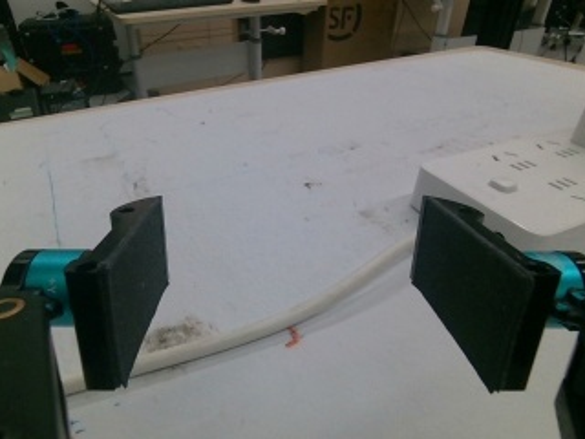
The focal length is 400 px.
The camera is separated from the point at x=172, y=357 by 16.7 cm.
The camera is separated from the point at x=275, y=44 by 262.1 cm.
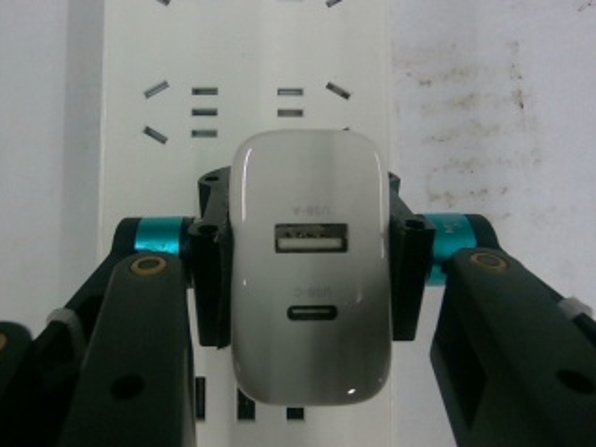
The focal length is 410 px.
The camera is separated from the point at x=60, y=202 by 13.9 cm.
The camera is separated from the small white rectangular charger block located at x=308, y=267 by 8.8 cm.
